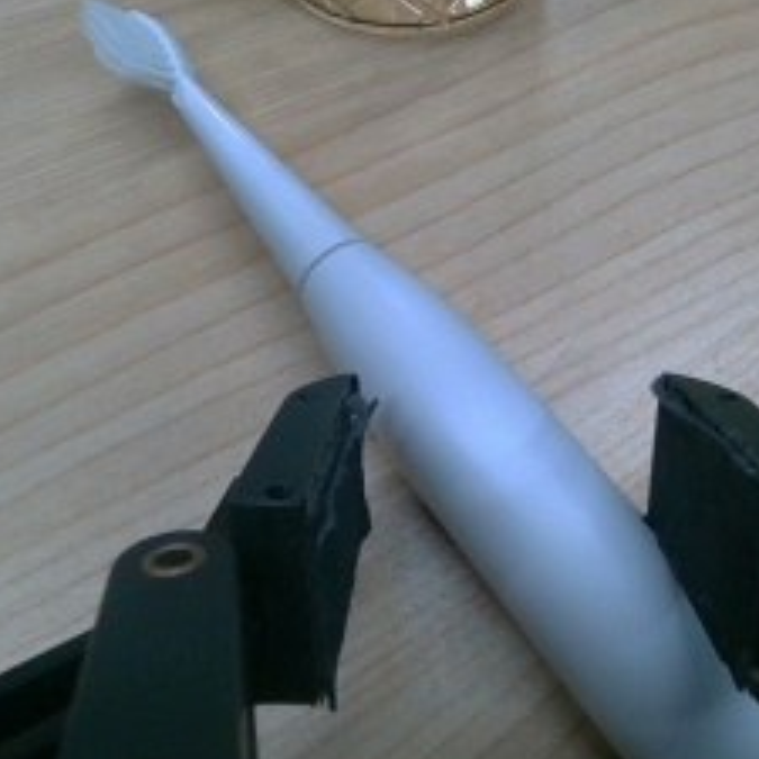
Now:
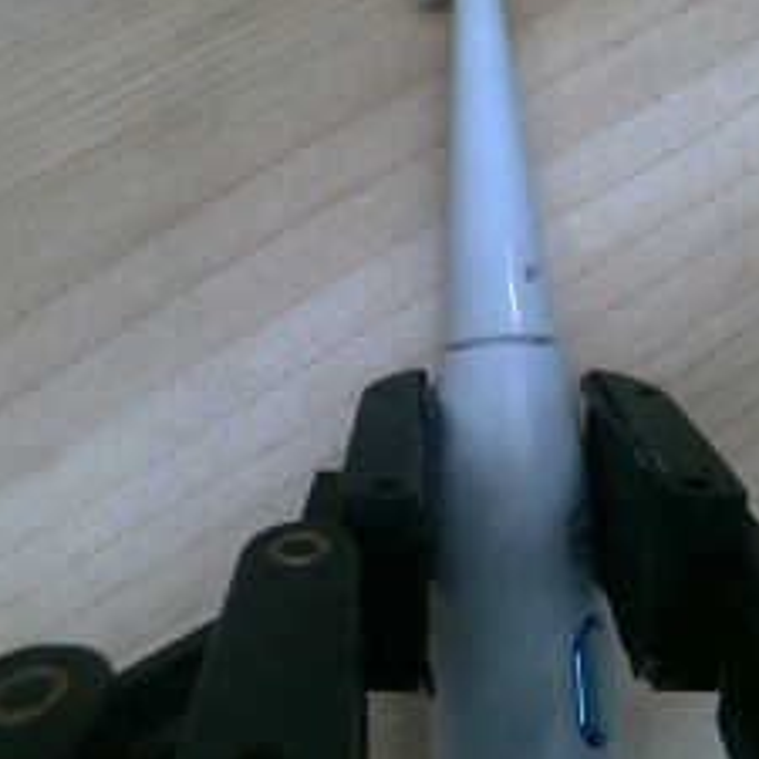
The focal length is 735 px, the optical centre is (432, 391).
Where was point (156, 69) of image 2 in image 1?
[44, 168]
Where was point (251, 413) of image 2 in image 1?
[65, 407]
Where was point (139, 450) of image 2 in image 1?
out of view
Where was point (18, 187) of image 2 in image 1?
out of view
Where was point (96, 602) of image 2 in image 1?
out of view
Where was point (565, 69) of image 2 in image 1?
[350, 170]
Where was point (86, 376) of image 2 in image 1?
out of view
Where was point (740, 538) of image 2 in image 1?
on the gripper
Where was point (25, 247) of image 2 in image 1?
out of view
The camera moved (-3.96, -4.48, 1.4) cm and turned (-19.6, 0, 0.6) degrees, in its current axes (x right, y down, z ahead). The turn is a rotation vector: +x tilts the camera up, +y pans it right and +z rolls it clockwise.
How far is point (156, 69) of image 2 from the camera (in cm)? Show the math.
Same point in image 1: (44, 168)
Lens distortion: small
Without the rotation = (44, 168) rotated by (19.6, 0, -0.6) degrees = (-33, -147)
Parallax in y = -147 - 69 = -216 px
Pixels from centre = -147 - 391 = -538 px
Depth = (focal length * move down - pixels from centre * move ahead) / parallax = (735 * (-4.48) - (-538) * 1.4) / (-216) = (-3292.8 - (-753.2)) / (-216) = -2539.6 / (-216) = 11.8 cm
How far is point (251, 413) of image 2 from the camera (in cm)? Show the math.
Same point in image 1: (65, 407)
Lens distortion: small
Without the rotation = (65, 407) rotated by (19.6, 0, -0.6) degrees = (45, 151)
Parallax in y = 151 - 413 = -262 px
Pixels from centre = 151 - 391 = -240 px
Depth = (focal length * move down - pixels from centre * move ahead) / parallax = (735 * (-4.48) - (-240) * 1.4) / (-262) = (-3292.8 - (-336)) / (-262) = -2956.8 / (-262) = 11.3 cm
